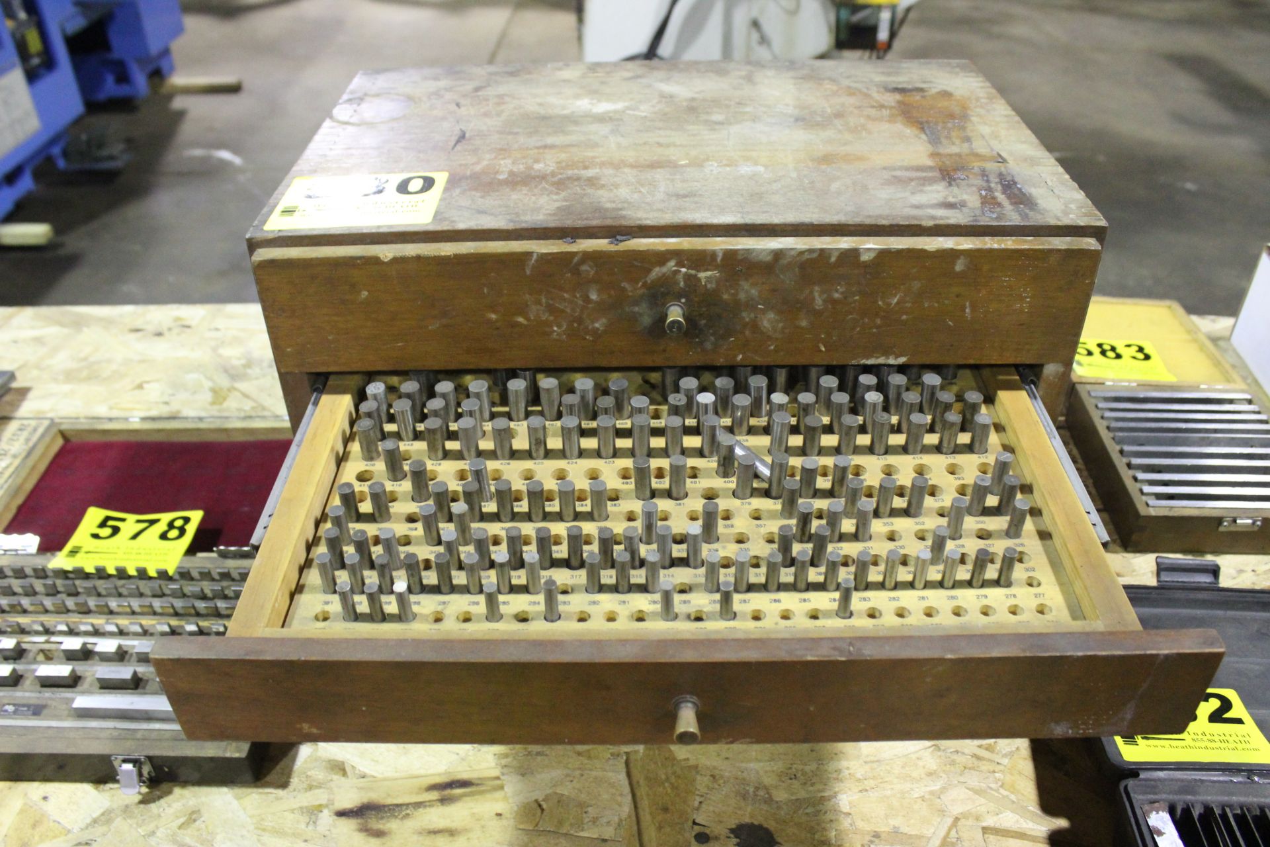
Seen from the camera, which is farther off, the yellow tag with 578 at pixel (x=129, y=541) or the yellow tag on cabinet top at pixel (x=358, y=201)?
yellow tag with 578
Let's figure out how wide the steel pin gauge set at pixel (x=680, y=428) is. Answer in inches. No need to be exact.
16
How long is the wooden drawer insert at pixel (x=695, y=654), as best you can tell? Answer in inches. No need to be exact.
19
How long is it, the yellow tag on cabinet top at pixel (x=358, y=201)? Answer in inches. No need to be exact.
4
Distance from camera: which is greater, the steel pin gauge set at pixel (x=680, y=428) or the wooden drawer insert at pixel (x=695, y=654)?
steel pin gauge set
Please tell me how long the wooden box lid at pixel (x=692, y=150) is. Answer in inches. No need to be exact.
17
